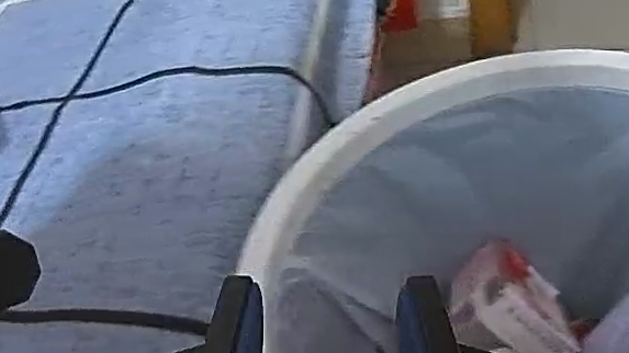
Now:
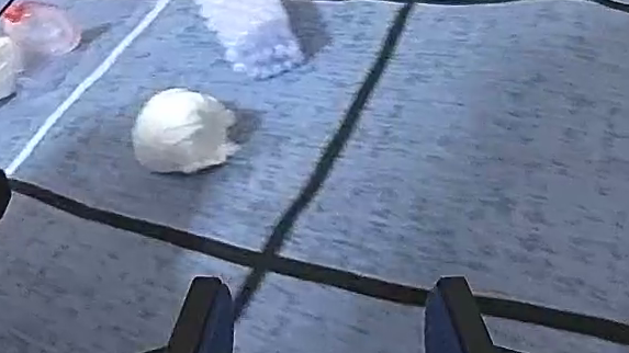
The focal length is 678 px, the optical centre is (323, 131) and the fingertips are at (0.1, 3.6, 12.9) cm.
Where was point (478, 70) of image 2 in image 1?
[96, 147]
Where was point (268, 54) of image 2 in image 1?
out of view
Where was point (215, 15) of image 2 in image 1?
out of view
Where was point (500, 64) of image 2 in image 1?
[111, 139]
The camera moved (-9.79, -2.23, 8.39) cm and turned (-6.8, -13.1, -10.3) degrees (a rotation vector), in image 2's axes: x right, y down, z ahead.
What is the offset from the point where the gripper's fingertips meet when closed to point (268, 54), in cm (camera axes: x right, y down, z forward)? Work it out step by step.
Same point in image 1: out of view, so can't triangulate
Depth ≈ 30.1 cm
Right of the camera = (x − centre x) × depth / focal length = (268 − 323) × 30.1 / 678 = -2.4 cm
Down from the camera = (y − centre y) × depth / focal length = (54 − 131) × 30.1 / 678 = -3.4 cm
From the fingertips = (right, down, depth) − fingertips = (-2.4, -3.4, 30.1) − (0.1, 3.6, 12.9) = (-2.5, -7.0, 17.2) cm
Is that point where the fingertips would close? no
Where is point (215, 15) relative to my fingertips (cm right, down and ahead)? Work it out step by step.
Same point in image 1: out of view, so can't triangulate
Depth ≈ 32.2 cm
Right of the camera = (x − centre x) × depth / focal length = (215 − 323) × 32.2 / 678 = -5.1 cm
Down from the camera = (y − centre y) × depth / focal length = (15 − 131) × 32.2 / 678 = -5.5 cm
From the fingertips = (right, down, depth) − fingertips = (-5.1, -5.5, 32.2) − (0.1, 3.6, 12.9) = (-5.2, -9.1, 19.3) cm
Is that point where the fingertips would close? no
